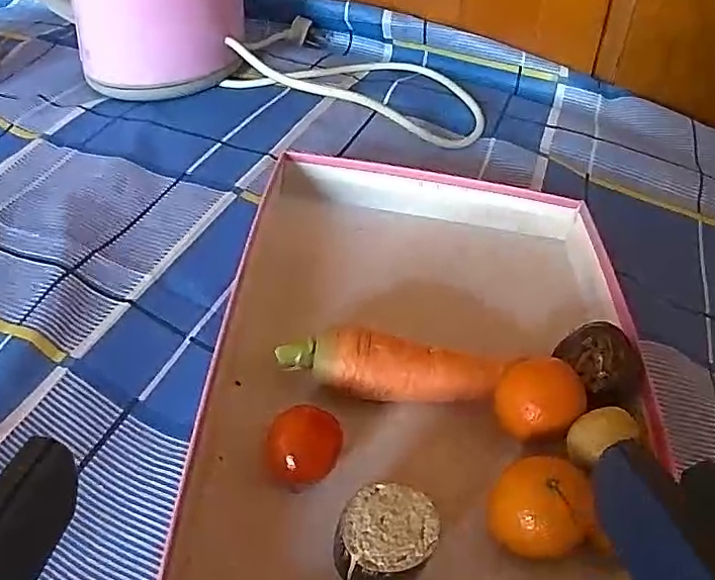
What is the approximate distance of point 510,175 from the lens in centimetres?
42.5

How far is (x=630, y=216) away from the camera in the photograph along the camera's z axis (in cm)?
41.5

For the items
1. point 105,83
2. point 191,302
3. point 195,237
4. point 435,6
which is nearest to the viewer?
point 191,302

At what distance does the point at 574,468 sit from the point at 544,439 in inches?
0.98

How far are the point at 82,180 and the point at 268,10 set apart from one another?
310 mm

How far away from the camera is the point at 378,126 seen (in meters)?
0.458

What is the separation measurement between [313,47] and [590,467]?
48.4 cm

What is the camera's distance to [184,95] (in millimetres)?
470

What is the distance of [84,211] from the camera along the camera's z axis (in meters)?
0.352

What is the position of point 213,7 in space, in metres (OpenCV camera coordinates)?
(-0.112, -0.222, 0.445)

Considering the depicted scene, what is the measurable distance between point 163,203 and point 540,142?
0.290 m

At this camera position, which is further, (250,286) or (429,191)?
(429,191)

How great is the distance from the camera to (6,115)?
43.6cm

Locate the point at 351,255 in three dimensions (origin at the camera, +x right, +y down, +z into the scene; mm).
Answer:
(-3, -19, 342)

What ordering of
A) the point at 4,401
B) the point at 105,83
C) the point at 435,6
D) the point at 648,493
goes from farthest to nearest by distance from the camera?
1. the point at 435,6
2. the point at 105,83
3. the point at 4,401
4. the point at 648,493

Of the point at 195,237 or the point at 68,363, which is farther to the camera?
the point at 195,237

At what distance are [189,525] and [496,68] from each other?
0.495 m

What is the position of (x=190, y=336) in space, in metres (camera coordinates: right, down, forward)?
(-0.080, 0.023, 0.291)

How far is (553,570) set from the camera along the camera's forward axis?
21.9cm

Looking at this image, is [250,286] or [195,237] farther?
[195,237]

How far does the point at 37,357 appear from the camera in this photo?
265 millimetres

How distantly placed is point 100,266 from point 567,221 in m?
0.275

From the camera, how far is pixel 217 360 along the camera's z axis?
243mm
